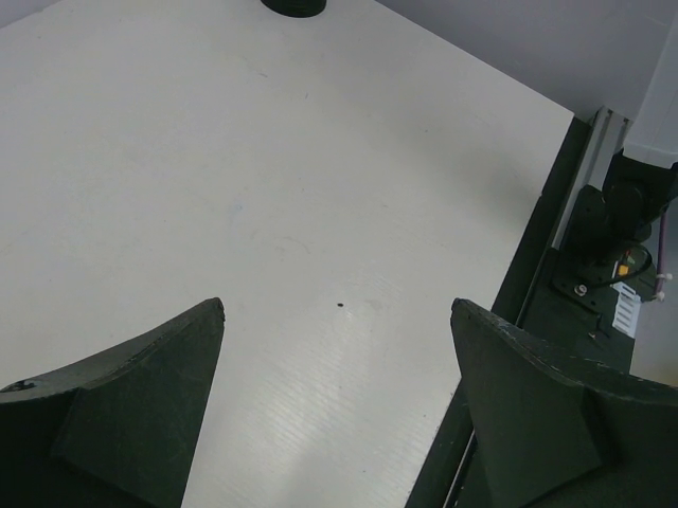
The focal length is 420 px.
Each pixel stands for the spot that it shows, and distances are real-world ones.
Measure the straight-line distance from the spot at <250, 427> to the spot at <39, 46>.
Around 53.5 cm.
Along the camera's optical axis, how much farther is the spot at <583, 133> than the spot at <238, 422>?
About 30.2 cm.
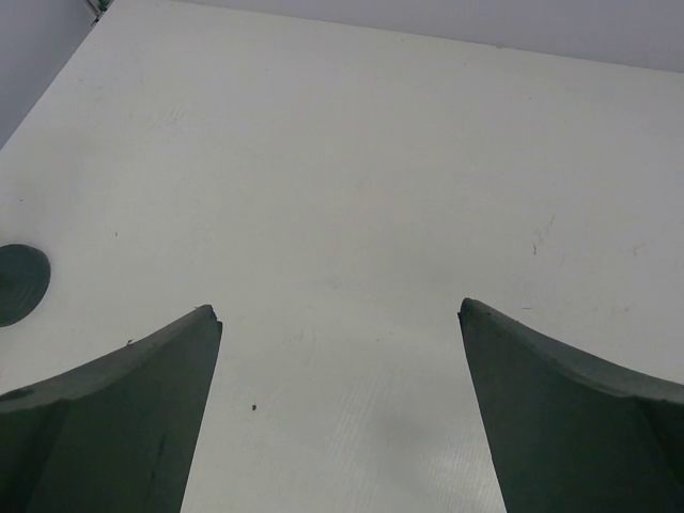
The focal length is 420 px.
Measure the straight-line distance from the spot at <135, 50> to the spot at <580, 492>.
Around 83.8 cm.
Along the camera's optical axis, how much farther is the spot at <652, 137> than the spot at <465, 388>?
About 7.0 cm.
